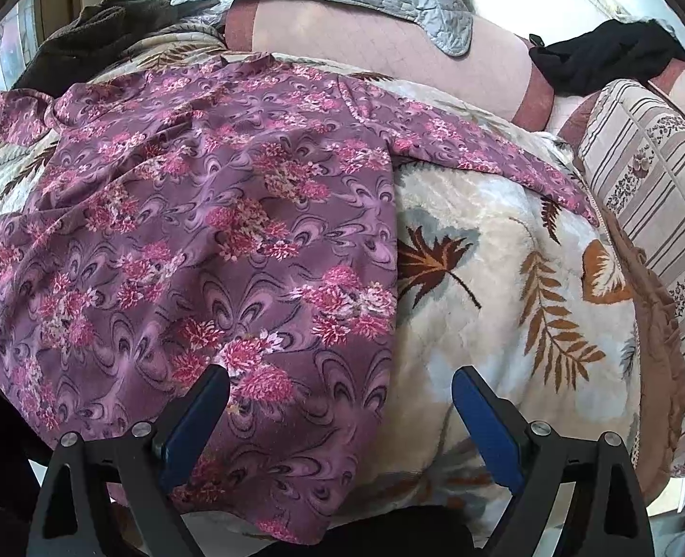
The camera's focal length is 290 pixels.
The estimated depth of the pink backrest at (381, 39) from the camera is forty-five centimetres.
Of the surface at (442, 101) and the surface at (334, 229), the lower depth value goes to the surface at (334, 229).
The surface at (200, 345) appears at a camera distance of fifteen centimetres.
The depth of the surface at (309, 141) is twenty-seven centimetres.
